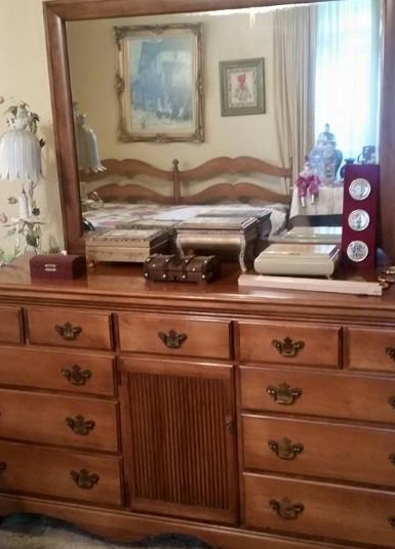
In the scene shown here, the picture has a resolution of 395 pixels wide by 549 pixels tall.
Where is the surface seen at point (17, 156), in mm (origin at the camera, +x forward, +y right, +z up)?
(2538, -626, 413)

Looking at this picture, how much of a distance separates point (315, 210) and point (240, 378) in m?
0.64

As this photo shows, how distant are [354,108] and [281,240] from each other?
48 cm

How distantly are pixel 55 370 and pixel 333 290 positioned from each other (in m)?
0.94

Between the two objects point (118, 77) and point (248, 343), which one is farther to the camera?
point (118, 77)

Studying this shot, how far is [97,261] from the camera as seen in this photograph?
2.52 meters

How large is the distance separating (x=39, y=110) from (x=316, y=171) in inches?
43.3

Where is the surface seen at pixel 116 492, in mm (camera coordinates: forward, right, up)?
(2365, -266, -717)

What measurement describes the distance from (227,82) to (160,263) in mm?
664

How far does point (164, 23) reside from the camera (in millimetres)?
2450

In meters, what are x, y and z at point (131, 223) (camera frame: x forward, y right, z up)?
(2.59, -0.24, 0.18)

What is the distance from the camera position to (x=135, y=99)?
254 cm

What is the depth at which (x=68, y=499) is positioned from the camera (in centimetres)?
244

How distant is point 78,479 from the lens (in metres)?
2.40

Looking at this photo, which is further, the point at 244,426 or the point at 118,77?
the point at 118,77

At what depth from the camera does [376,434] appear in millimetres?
2016

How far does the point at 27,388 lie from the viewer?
94.3 inches

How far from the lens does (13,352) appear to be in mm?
2383

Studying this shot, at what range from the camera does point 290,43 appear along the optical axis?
2.32 meters

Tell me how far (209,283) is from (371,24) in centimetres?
94
